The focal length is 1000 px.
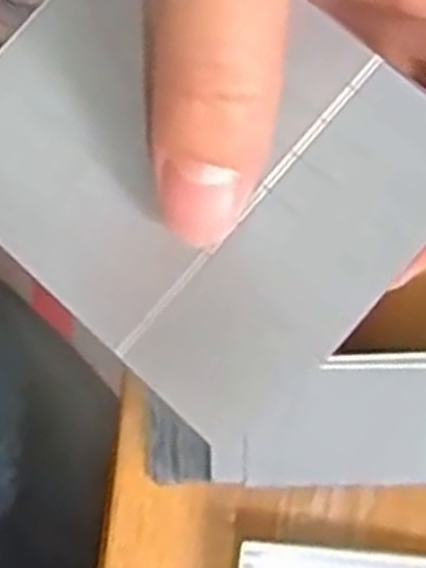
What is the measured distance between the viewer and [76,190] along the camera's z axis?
0.17m

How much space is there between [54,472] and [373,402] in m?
0.33

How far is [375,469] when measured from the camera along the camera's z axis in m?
0.23

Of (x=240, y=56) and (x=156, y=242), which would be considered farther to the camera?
(x=156, y=242)

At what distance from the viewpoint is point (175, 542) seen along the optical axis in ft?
0.81

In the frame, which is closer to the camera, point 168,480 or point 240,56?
point 240,56

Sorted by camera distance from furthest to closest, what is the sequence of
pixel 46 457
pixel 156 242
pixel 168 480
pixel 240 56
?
pixel 46 457 → pixel 168 480 → pixel 156 242 → pixel 240 56

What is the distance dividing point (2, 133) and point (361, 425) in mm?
107

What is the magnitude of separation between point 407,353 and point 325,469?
3.2cm

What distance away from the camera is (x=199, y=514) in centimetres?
24.8

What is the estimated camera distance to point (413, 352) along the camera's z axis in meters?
0.23

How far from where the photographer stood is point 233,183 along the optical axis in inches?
6.16

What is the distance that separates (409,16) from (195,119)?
0.05 meters

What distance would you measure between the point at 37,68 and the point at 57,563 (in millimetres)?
403

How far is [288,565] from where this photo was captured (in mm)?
244

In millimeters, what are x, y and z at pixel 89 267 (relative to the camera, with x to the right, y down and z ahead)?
(-21, -3, 169)

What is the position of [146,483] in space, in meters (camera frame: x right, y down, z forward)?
(-0.016, 0.047, 0.248)

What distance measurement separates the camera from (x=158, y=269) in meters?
0.17

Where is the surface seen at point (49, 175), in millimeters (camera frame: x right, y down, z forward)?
(-28, -19, 170)

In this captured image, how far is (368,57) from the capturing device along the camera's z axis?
16.6 centimetres

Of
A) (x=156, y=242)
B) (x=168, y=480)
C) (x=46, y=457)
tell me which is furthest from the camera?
(x=46, y=457)

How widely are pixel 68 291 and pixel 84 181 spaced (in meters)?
0.02
